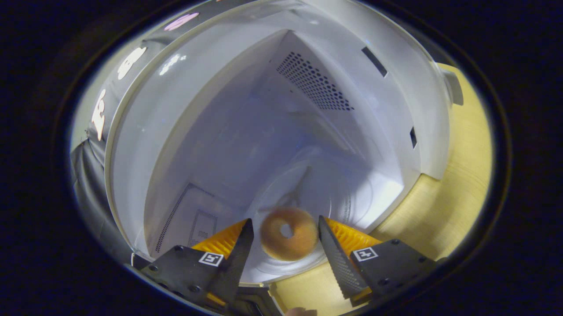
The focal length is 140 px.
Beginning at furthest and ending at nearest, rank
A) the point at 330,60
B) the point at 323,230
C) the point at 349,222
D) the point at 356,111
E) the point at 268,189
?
1. the point at 268,189
2. the point at 349,222
3. the point at 323,230
4. the point at 356,111
5. the point at 330,60

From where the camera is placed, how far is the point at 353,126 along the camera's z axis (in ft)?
0.33

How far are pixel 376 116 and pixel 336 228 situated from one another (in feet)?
0.35

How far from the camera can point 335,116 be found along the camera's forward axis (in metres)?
0.11

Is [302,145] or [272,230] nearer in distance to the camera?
[272,230]

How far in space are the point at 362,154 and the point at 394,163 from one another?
5.1 cm

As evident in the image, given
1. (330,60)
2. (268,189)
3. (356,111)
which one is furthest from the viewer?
(268,189)

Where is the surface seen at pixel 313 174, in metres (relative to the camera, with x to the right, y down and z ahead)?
(0.054, 0.027, 0.234)

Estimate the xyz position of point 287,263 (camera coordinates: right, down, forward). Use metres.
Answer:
(0.007, 0.165, 0.146)

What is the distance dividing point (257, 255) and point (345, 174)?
0.691 ft

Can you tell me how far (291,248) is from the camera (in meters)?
0.10

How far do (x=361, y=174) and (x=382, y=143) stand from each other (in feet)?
0.29

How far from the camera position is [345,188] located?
0.17 m

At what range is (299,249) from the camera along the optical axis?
10.0 centimetres

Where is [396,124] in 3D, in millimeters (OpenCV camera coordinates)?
(84, -30, 74)

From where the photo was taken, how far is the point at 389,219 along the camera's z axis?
131mm

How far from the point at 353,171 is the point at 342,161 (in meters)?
0.03

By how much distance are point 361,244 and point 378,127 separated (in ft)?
0.31

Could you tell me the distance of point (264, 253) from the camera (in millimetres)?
185

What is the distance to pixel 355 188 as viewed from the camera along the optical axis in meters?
0.16

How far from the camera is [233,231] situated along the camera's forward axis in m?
0.10

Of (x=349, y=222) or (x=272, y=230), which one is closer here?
(x=272, y=230)
